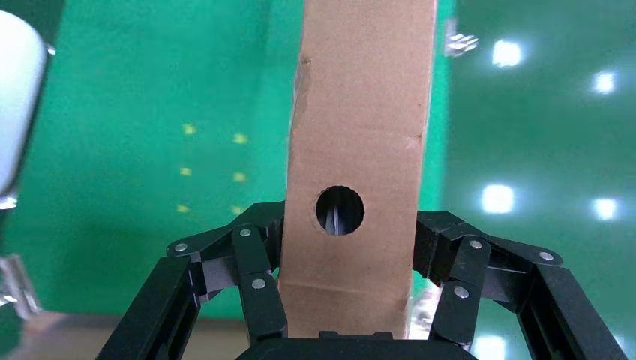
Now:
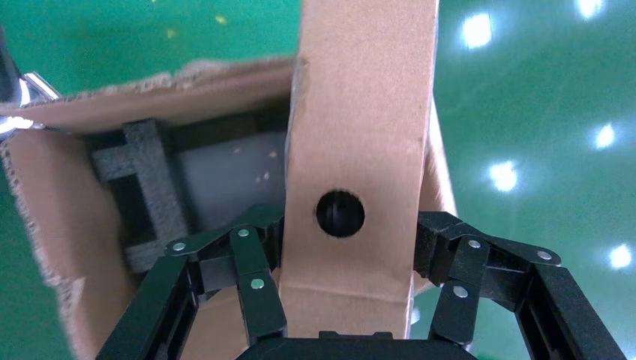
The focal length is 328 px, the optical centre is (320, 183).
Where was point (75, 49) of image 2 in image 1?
[74, 240]
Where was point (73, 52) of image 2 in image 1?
[69, 244]
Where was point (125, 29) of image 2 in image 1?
[136, 234]
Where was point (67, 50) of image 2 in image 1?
[65, 240]
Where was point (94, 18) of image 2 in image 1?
[110, 215]
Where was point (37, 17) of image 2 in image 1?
[52, 201]
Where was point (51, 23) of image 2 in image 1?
[63, 210]
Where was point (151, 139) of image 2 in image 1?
out of view
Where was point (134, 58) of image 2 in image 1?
[131, 266]
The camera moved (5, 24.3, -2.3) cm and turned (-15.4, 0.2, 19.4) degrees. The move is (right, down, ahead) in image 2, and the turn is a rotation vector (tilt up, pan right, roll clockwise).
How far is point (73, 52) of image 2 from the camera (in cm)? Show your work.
In image 1: (69, 244)
Lens distortion: small
Without the rotation = (69, 244) rotated by (15.4, -0.2, -19.4) degrees = (97, 233)
Parallax in y = 233 − 52 = 181 px
Pixels from centre = 233 − 183 = 50 px
Depth = (focal length × move down − pixels from centre × move ahead) / parallax = (328 × 24.3 − 50 × (-2.3)) / 181 = (7970.4 − (-115)) / 181 = 8085.4 / 181 = 44.7 cm
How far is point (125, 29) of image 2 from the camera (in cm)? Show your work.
In image 1: (136, 234)
Lens distortion: small
Without the rotation = (136, 234) rotated by (15.4, -0.2, -19.4) degrees = (152, 204)
Parallax in y = 204 − 29 = 175 px
Pixels from centre = 204 − 183 = 21 px
Depth = (focal length × move down − pixels from centre × move ahead) / parallax = (328 × 24.3 − 21 × (-2.3)) / 175 = (7970.4 − (-48.3)) / 175 = 8018.7 / 175 = 45.8 cm
